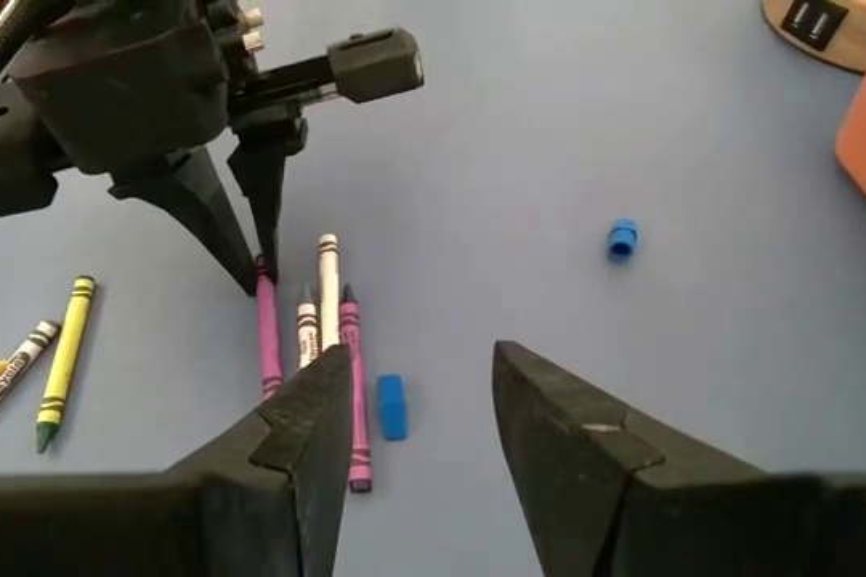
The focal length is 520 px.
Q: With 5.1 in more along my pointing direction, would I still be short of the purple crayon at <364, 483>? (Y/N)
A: N
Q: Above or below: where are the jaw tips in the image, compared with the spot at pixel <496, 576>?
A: above
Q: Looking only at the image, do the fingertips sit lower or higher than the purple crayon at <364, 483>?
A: higher
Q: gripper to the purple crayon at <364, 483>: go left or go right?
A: left
